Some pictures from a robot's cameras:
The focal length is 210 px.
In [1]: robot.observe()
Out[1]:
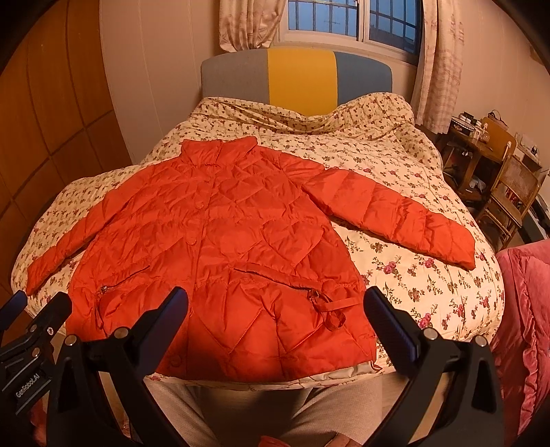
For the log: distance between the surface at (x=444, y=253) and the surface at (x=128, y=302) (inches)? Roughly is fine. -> 23 inches
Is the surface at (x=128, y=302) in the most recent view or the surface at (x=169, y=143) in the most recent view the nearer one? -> the surface at (x=128, y=302) in the most recent view
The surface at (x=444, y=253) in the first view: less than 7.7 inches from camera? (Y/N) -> N
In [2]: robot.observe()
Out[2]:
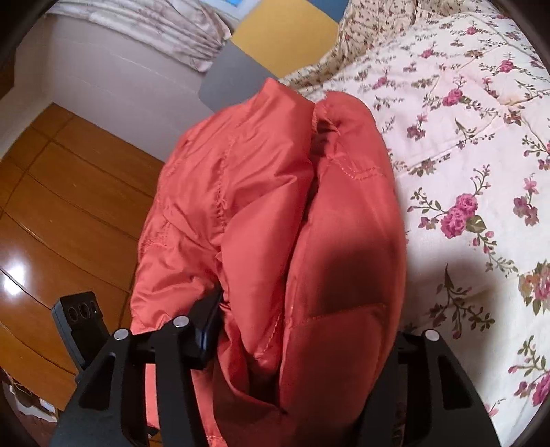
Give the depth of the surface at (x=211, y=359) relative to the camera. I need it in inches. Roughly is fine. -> 3 inches
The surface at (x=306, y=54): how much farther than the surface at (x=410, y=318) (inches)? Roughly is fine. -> 22 inches
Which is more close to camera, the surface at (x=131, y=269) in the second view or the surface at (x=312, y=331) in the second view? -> the surface at (x=312, y=331) in the second view
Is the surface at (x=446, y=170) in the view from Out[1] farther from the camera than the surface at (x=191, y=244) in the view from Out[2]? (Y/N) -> Y
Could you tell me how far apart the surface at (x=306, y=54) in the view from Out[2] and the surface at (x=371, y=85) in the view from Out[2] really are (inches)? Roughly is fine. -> 27 inches
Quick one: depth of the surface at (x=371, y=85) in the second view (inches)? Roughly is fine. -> 9 inches
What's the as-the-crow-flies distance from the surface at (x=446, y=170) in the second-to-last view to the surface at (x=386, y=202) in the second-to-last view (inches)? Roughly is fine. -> 62 inches
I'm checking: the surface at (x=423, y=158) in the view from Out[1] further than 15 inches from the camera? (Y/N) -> Y
